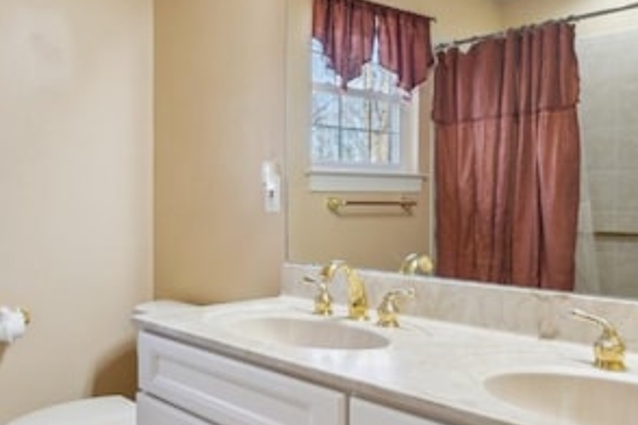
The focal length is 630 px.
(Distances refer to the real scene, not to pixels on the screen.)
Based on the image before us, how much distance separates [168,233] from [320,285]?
0.88 meters

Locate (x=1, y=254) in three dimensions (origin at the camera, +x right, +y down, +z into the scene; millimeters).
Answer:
(-1150, 154, 2097)

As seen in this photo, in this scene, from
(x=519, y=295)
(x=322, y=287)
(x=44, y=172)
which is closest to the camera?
(x=519, y=295)

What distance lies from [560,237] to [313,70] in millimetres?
887

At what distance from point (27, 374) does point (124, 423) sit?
558 millimetres

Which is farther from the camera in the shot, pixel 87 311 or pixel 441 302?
pixel 87 311

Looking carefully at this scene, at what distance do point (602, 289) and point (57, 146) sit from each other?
182 cm

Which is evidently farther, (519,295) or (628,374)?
(519,295)

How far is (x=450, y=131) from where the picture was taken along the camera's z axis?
5.68 ft

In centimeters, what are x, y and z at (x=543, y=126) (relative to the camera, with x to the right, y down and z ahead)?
(50, -20, 156)

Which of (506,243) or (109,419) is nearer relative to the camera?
(506,243)

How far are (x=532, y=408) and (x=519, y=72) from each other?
79 cm

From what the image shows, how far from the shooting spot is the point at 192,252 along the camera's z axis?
7.89 ft

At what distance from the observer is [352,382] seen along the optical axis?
44.6 inches

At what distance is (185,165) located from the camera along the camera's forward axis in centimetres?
242

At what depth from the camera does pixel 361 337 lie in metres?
1.60

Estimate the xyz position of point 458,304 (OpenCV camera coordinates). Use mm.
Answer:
(332, 228, 1660)

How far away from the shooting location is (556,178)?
5.07ft

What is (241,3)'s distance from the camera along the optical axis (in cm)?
217

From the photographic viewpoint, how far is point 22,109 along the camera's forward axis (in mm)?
2139

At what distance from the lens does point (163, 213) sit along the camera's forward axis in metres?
2.52

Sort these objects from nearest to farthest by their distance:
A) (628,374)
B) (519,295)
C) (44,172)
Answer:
(628,374) < (519,295) < (44,172)

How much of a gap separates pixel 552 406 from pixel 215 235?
4.47 feet
